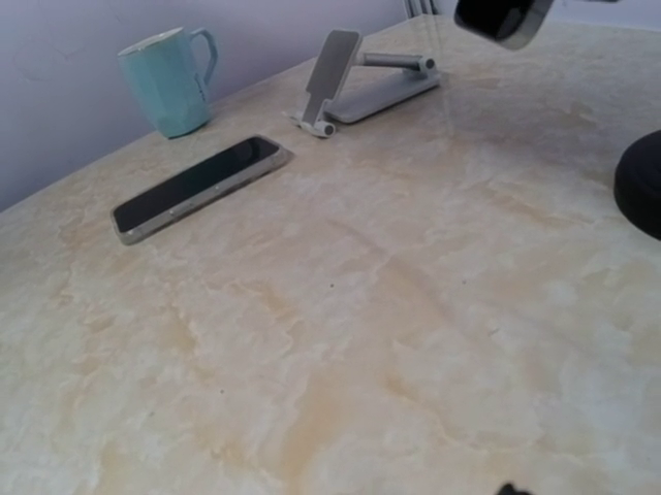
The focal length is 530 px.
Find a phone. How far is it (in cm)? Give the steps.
Position in the image: (225, 172)
Opposite edges: (116, 229), (278, 145)
Apparent size = √((278 - 116)² + (229 - 145)²) = 182 px
True size ≈ 14.8 cm
Depth = focal length · true size / apparent size = 530 · 14.8 / 182 = 43.1 cm
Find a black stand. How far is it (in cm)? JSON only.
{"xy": [638, 169], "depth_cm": 25.5}
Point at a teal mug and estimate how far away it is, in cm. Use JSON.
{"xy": [159, 67], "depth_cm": 52.6}
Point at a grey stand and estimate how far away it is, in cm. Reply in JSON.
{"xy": [347, 108], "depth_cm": 47.4}
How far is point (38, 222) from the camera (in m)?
0.511
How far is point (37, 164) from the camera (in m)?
0.634
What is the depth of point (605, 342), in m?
0.192
